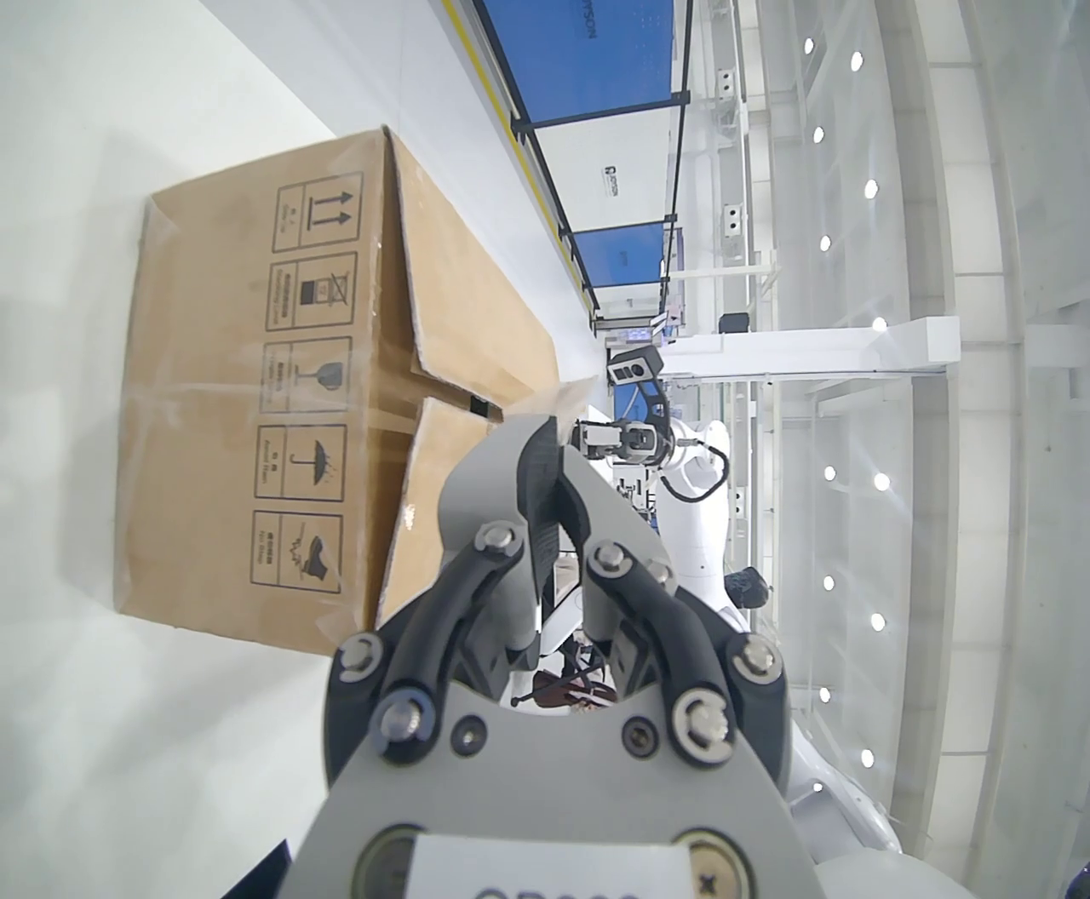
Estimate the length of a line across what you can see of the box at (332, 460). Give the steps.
Physical size: about 23.2 cm
Edge pixels: (313, 652), (365, 133)
Apparent size = sqrt((365 - 313)^2 + (652 - 133)^2) = 522 px
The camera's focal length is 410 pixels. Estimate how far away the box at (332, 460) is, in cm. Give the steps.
Distance = focal length * physical size / apparent size = 410 * 23.2 / 522 = 18.2 cm
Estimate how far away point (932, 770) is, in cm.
383.2
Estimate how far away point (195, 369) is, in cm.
19.3
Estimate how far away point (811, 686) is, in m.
5.89
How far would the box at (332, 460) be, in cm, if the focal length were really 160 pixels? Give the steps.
Distance = focal length * physical size / apparent size = 160 * 23.2 / 522 = 7.1 cm
